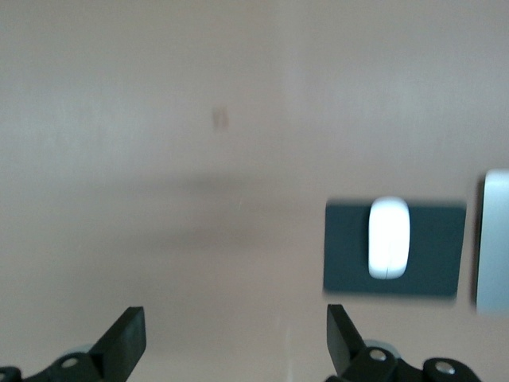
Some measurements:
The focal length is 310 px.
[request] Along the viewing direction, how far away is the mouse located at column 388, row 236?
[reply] Roughly 0.459m from the viewpoint.
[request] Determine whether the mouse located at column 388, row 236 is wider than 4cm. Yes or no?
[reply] yes
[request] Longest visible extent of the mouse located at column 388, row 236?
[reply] It's about 0.133m long.
